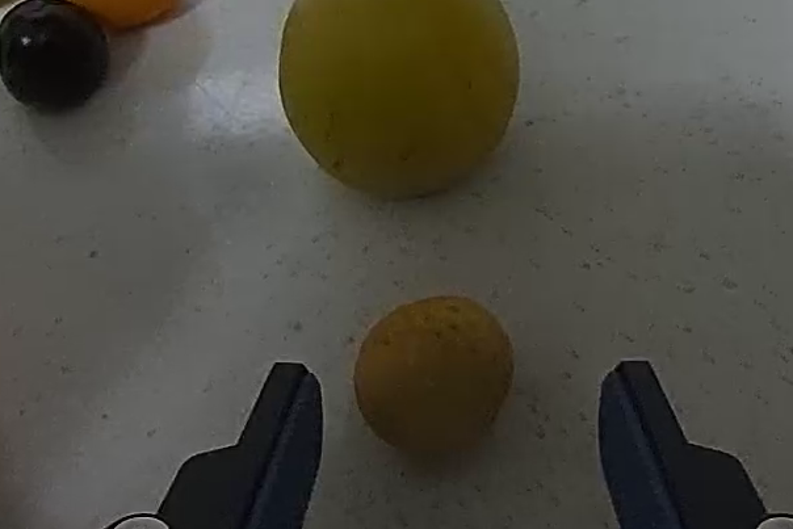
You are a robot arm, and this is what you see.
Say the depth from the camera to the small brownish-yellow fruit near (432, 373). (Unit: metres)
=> 0.124 metres
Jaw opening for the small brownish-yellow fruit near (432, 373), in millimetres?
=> 25 millimetres
